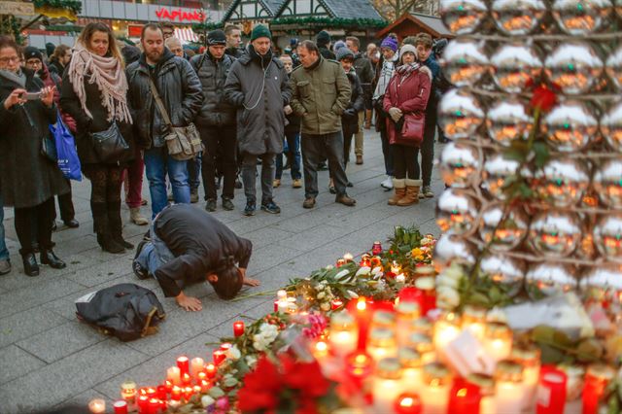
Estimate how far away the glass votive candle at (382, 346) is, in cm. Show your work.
Edges: (377, 327), (377, 361)
True size ~ 12.2 cm
Size in pixels = 361 - 327 = 34 px
Focal length ~ 610 px
Depth = focal length * true size / size in pixels = 610 * 12.2 / 34 = 218.9 cm
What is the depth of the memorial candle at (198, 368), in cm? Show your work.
Edges: (195, 357), (195, 377)
True size ~ 11.8 cm
Size in pixels = 377 - 357 = 20 px
Depth = focal length * true size / size in pixels = 610 * 11.8 / 20 = 359.9 cm
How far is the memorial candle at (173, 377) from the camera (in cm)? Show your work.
Edges: (173, 365), (173, 385)
True size ~ 10.9 cm
Size in pixels = 385 - 365 = 20 px
Depth = focal length * true size / size in pixels = 610 * 10.9 / 20 = 332.4 cm
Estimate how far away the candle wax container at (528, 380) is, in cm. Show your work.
Edges: (524, 349), (528, 411)
True size ~ 21.0 cm
Size in pixels = sqrt((528 - 524)**2 + (411 - 349)**2) = 62 px
Depth = focal length * true size / size in pixels = 610 * 21.0 / 62 = 206.6 cm
